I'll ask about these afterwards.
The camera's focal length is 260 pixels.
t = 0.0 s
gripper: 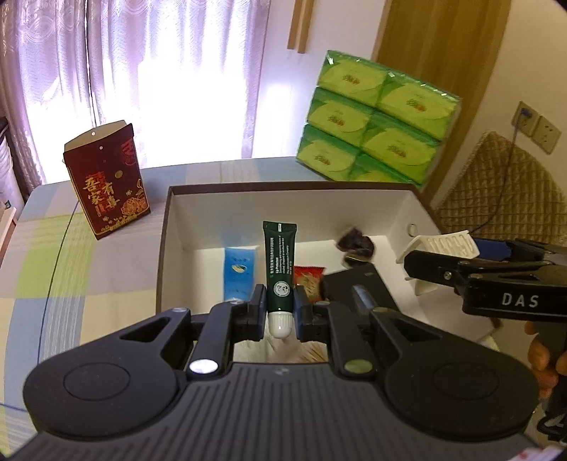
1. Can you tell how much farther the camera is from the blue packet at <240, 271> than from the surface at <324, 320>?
Something like 22.8 centimetres.
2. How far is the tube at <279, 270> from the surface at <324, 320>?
Roughly 6.7 centimetres.
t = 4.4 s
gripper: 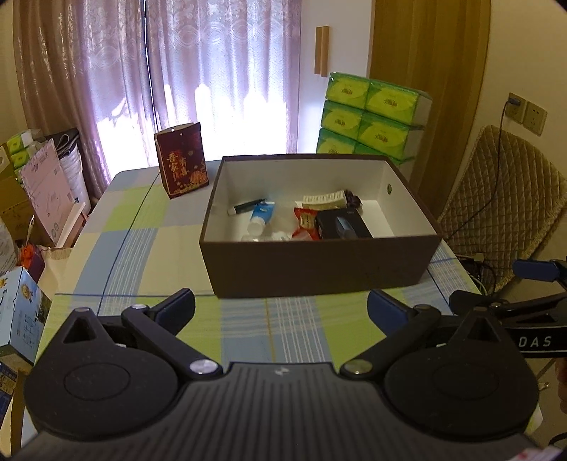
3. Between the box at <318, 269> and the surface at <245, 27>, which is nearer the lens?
The closer one is the box at <318, 269>.
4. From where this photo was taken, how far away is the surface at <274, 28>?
It's 111.0 centimetres away.
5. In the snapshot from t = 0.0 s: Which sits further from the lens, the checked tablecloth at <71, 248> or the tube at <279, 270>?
The checked tablecloth sits farther back.
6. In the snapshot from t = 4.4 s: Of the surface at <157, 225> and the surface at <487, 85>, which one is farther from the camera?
The surface at <487, 85> sits farther back.
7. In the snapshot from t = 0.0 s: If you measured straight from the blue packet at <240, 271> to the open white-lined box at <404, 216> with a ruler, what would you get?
About 26.3 centimetres apart.
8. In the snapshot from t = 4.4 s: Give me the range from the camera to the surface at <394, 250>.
Maybe 33.7 centimetres.
